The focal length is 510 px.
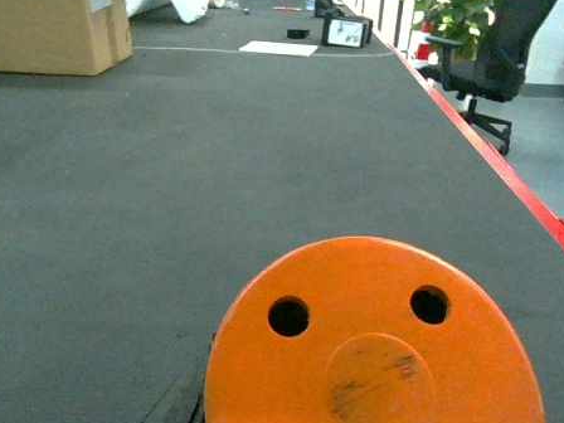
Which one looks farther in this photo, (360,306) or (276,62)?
(276,62)

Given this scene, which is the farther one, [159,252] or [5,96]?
[5,96]

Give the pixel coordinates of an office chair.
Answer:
(500, 34)

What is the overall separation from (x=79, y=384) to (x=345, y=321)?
35.4 cm

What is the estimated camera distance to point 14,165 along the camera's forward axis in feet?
2.375

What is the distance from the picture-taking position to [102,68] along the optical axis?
3.962ft

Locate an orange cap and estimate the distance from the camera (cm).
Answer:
[374, 388], 6.6 cm

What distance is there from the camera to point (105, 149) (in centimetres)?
79.2

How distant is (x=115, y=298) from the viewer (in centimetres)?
45.6

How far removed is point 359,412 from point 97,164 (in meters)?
0.735

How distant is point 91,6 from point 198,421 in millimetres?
1229

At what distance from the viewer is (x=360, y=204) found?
65.7cm

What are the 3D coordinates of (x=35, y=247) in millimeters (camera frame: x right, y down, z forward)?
(-261, 38, 531)

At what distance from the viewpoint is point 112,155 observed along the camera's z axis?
77.2 cm

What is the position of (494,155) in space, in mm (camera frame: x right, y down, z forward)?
(338, -89, 817)

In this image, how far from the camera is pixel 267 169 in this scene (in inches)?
29.33

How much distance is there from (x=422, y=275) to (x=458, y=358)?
1.2 centimetres

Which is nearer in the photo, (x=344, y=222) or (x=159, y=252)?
(x=159, y=252)

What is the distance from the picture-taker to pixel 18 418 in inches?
13.27
